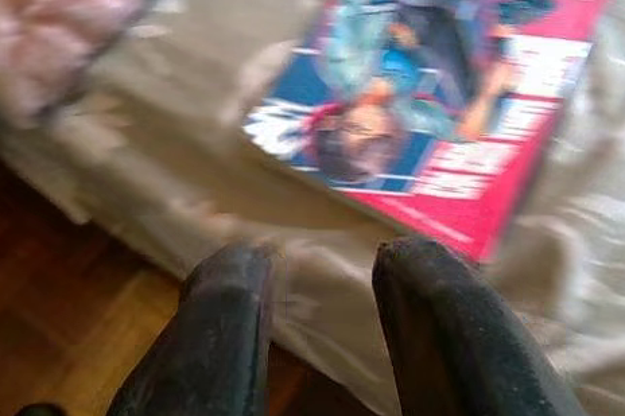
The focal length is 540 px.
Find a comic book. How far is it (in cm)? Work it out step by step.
Location: (441, 77)
Edge pixels: (324, 11), (553, 125)
Apparent span = sqrt((553 - 324)^2 + (125 - 11)^2) = 256 px
True span ≈ 14.9 cm
Distance from the camera = focal length * true span / apparent span = 540 * 14.9 / 256 = 31.4 cm
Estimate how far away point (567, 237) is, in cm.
29.4
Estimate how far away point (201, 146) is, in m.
0.31
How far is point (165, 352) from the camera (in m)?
0.06
